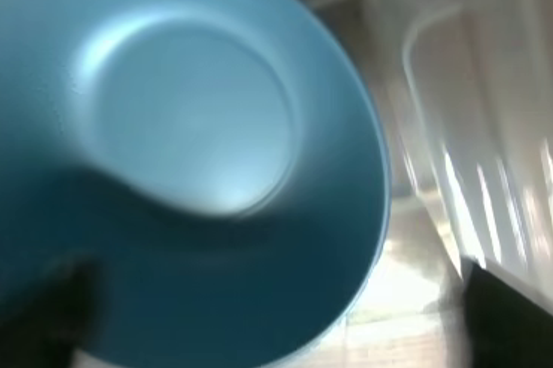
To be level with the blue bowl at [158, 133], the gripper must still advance 11.9 cm.
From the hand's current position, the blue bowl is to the left.
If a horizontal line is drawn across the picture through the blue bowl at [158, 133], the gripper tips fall below it.
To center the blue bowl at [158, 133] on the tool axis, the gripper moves 4.9 cm left and 2.5 cm down.
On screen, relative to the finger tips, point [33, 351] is lower.
